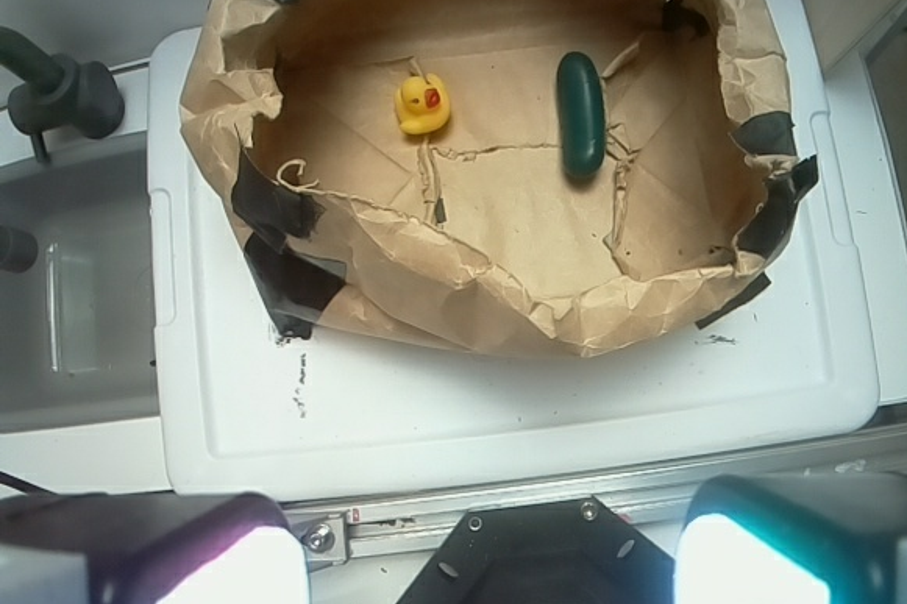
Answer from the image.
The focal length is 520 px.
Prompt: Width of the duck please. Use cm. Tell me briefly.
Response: Probably around 3.2 cm.

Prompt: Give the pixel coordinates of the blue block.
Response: I can't spot any blue block.

